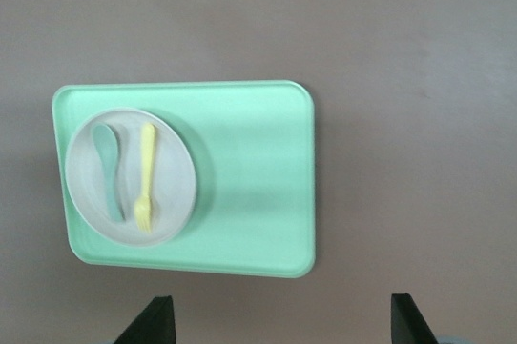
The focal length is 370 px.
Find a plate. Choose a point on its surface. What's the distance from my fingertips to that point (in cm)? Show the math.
Where the fingertips would meet: pixel (283, 300), depth ≈ 16.4 cm
Plate: pixel (175, 179), depth ≈ 51.9 cm
Forward = object depth − fingertip depth = 51.9 − 16.4 = 35.5 cm
Right of the fingertips ≈ -17.6 cm
Down from the fingertips ≈ -4.1 cm
Straight-line distance = √(forward² + right² + down²) = √(35.5² + (-17.6)² + (-4.1)²) = 39.8 cm
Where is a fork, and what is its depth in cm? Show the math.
Position in the image: (143, 208)
Opposite edges: (142, 229), (147, 122)
Apparent span = √((147 − 142)² + (229 − 122)²) = 107 px
True span ≈ 15.6 cm
Depth = focal length × true span ÷ apparent span = 370 × 15.6 ÷ 107 = 53.9 cm
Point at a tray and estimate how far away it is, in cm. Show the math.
Position in the image: (246, 131)
Opposite edges: (183, 83), (183, 270)
Apparent span = 270 − 83 = 187 px
True span ≈ 27.1 cm
Depth = focal length × true span ÷ apparent span = 370 × 27.1 ÷ 187 = 53.6 cm
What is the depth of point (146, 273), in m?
0.56
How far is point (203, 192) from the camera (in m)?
0.52
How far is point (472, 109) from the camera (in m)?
0.45
